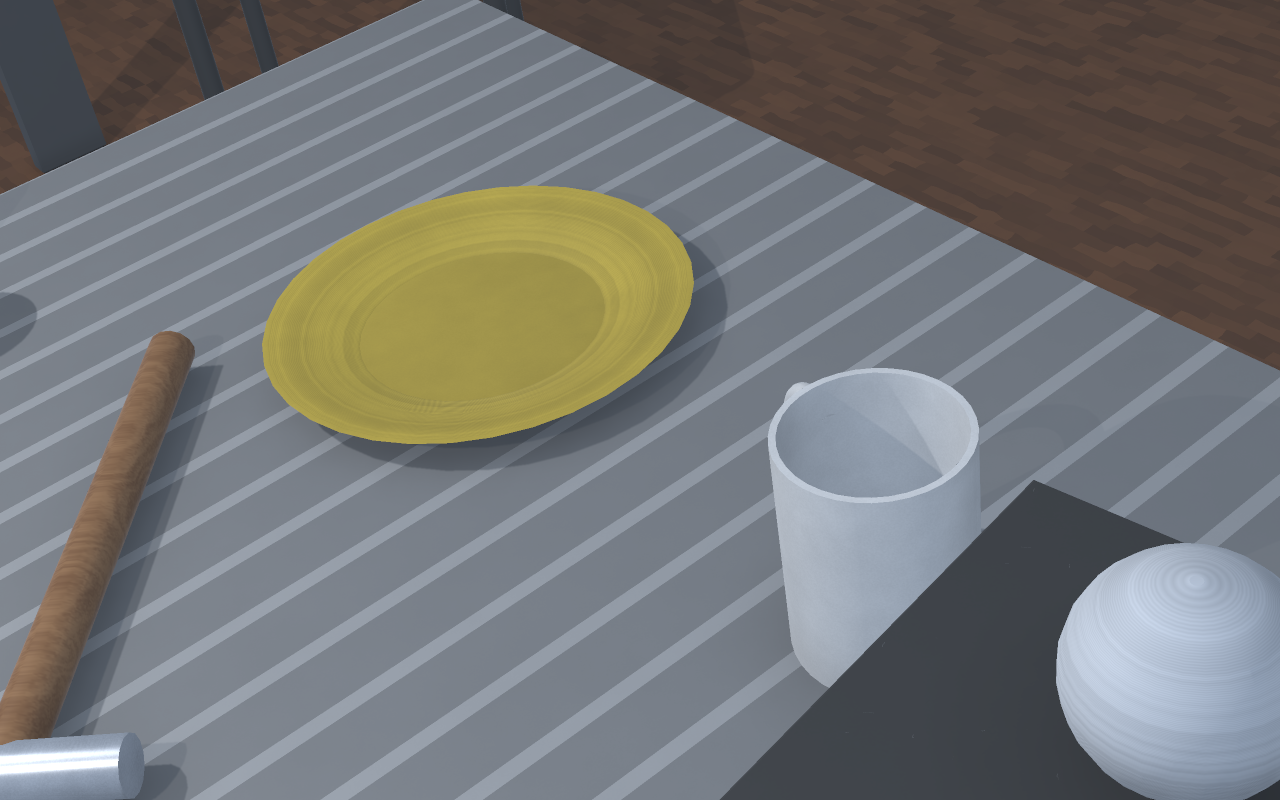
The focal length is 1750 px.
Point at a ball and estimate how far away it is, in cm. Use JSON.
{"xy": [1177, 673], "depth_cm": 35.7}
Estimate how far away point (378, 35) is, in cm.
125.1
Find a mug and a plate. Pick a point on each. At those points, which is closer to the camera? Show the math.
Mug: at (861, 539), depth: about 65.2 cm
Plate: at (477, 314), depth: about 95.3 cm
Depths: 65.2 < 95.3
Closer: mug
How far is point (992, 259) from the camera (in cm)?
93.5
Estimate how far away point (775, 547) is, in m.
0.785
